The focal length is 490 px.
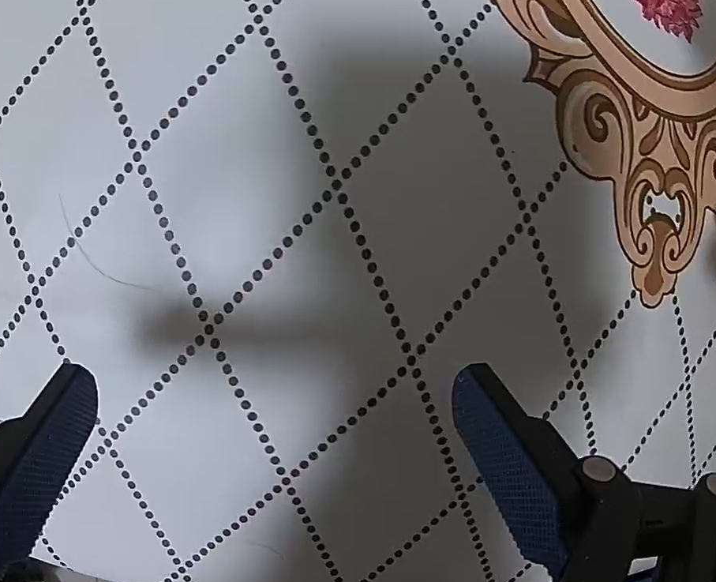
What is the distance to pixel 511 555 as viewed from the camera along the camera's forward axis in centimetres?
23.1

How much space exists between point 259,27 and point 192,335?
135 mm

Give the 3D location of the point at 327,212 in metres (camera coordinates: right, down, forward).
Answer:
(-0.012, -0.032, 0.194)

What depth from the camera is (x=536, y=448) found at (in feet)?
0.29

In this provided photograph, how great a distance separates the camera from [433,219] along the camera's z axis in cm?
20.0

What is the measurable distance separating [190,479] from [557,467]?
17.6 cm

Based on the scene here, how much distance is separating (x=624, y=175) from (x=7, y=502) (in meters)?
0.26

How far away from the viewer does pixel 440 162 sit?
0.646 ft

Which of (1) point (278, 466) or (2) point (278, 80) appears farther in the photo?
(1) point (278, 466)

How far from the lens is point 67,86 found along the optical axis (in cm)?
17.3

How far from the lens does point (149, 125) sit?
0.18 meters

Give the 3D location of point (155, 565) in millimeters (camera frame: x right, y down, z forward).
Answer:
(-98, 149, 210)

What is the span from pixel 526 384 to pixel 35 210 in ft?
0.78

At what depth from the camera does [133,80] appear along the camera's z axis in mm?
176

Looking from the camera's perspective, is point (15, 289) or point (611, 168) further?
point (611, 168)

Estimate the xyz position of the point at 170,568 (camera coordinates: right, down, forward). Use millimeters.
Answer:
(-90, 150, 211)

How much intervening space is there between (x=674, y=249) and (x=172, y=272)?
24.9cm

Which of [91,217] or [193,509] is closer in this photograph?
[91,217]

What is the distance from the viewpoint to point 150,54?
0.18 m

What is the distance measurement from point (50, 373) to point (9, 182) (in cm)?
9.2

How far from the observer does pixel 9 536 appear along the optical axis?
58 millimetres
